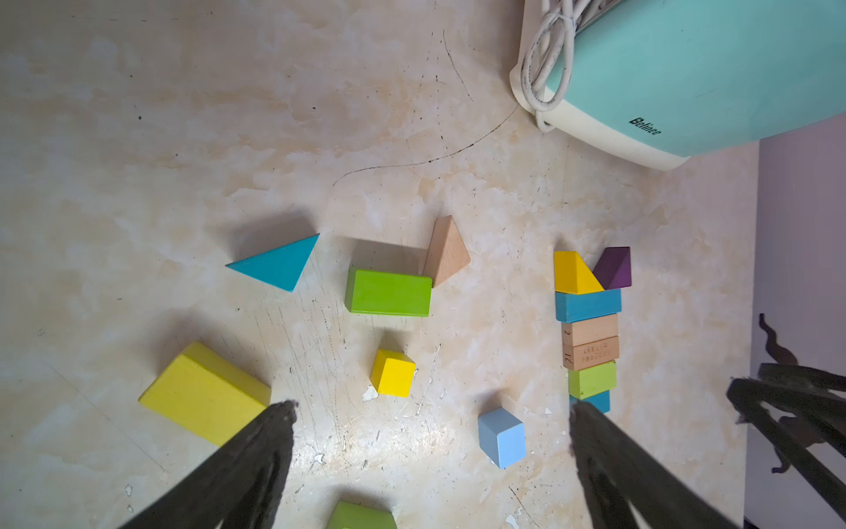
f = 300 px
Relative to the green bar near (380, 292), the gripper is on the right.
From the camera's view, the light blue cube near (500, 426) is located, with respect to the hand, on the right.
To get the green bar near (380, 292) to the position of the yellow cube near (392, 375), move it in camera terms 0.8 centimeters right, 5.9 centimeters down and 0.8 centimeters forward.
